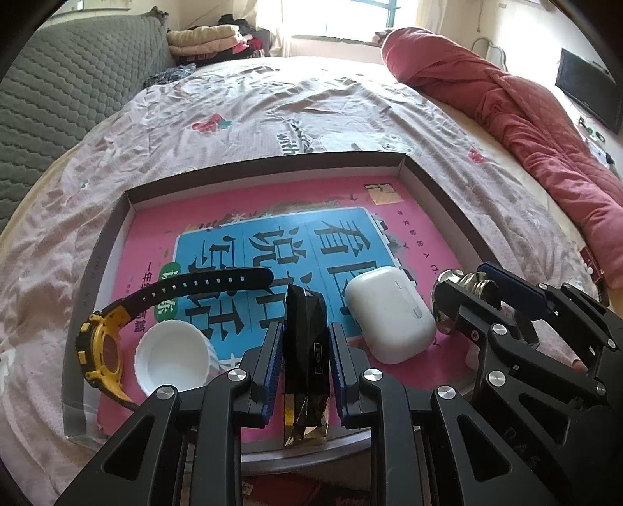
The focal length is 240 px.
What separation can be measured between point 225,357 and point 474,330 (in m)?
0.132

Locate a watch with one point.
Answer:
(101, 343)

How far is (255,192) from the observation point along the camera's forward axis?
0.215 m

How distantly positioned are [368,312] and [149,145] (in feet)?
1.352

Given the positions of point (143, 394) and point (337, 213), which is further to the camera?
point (337, 213)

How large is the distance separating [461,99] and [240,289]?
949 millimetres

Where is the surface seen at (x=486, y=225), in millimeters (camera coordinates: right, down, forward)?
(210, -49, 222)

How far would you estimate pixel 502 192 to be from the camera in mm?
271

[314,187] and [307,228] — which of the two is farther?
[314,187]

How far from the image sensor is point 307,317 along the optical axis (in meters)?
0.114

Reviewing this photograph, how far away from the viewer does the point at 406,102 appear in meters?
0.465

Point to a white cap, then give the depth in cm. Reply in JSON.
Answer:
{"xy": [173, 357], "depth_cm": 11.1}

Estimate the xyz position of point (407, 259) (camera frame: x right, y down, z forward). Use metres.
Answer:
(0.077, -0.006, 0.174)

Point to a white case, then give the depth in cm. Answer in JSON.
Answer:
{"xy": [389, 315], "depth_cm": 12.3}

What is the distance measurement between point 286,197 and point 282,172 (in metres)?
0.029

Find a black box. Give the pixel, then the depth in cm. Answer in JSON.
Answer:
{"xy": [306, 334], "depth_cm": 11.1}

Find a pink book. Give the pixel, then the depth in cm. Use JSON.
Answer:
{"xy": [272, 217], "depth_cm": 19.6}

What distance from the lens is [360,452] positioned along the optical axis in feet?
0.249

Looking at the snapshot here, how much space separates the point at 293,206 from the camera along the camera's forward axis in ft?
0.673

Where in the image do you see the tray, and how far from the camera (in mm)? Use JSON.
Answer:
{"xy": [433, 190], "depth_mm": 196}

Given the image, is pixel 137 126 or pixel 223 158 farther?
pixel 137 126

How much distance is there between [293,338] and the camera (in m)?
0.111

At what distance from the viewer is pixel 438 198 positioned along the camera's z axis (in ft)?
0.628
